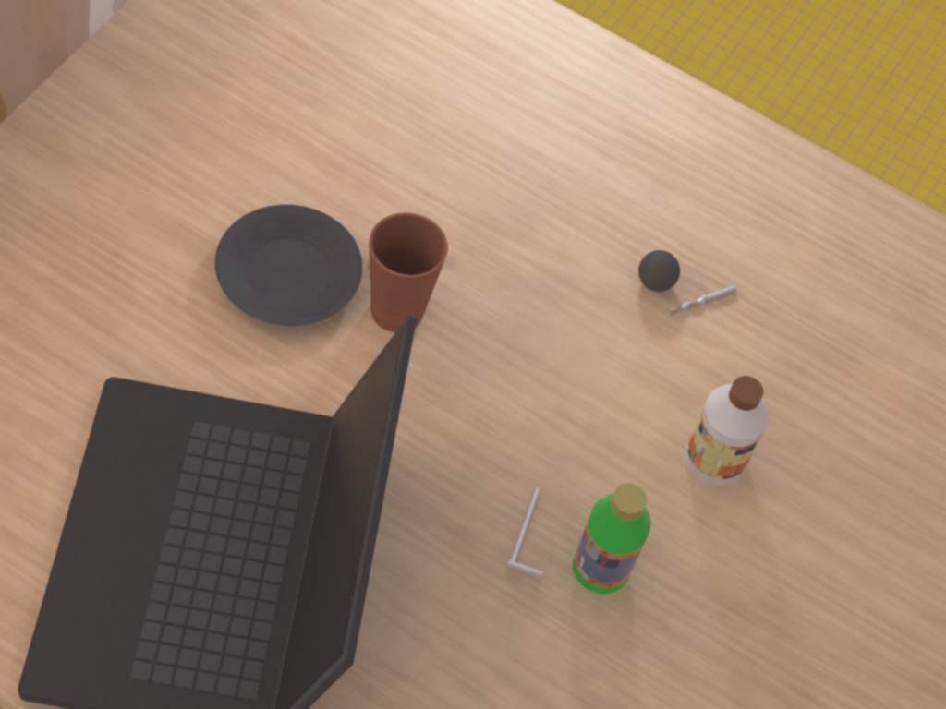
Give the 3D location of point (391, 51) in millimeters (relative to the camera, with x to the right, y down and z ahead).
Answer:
(-89, -331, 2130)

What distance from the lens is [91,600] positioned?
1.73m

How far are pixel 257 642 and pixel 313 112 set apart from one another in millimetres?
617

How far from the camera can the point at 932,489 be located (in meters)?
1.92

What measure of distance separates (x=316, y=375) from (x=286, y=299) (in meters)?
0.09

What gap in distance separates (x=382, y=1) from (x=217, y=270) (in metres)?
0.42

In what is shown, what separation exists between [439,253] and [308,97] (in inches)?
11.97

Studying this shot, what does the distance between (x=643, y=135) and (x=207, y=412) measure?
588 mm

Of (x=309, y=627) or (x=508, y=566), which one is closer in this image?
(x=309, y=627)

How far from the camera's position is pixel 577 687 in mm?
1759

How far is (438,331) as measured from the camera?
6.376ft

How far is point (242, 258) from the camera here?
1.95 metres

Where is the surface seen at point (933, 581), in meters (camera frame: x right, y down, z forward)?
(0.440, 0.217, 1.864)

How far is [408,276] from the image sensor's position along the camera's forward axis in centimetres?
183.5

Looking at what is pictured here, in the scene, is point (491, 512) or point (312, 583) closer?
point (312, 583)

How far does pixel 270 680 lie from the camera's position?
1.71 meters

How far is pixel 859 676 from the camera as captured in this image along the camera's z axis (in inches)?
70.89

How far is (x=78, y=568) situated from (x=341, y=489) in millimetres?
249

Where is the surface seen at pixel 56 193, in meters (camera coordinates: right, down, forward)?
(-0.421, -0.163, 1.974)

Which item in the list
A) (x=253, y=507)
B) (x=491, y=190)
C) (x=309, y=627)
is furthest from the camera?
(x=491, y=190)

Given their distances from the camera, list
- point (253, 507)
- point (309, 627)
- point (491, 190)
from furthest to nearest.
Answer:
point (491, 190) → point (253, 507) → point (309, 627)

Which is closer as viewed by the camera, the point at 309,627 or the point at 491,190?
the point at 309,627

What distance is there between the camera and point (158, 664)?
67.21 inches
